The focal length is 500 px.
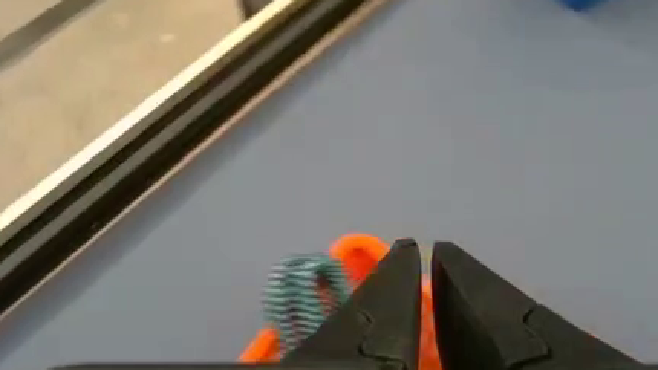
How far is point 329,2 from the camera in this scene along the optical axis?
271mm

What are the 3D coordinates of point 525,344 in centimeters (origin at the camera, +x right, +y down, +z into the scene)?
(2.5, 2.0, 6.0)

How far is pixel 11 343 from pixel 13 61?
180.2 centimetres

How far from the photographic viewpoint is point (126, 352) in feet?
0.680

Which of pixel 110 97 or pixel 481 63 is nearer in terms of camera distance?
pixel 481 63

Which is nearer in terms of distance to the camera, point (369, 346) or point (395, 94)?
point (369, 346)

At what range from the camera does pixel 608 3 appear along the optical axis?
0.290 m

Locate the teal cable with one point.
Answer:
(297, 294)

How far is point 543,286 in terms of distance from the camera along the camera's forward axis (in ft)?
0.660

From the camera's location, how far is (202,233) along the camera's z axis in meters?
0.225

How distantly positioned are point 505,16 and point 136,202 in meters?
0.229

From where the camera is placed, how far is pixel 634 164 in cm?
22.3

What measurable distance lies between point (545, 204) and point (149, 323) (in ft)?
0.585

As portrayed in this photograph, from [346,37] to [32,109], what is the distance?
1636 millimetres

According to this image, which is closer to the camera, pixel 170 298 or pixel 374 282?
pixel 374 282

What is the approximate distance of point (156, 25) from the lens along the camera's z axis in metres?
1.717

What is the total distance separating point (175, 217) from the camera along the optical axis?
22.9 cm

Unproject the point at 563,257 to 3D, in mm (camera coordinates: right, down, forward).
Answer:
(102, 32, 205)
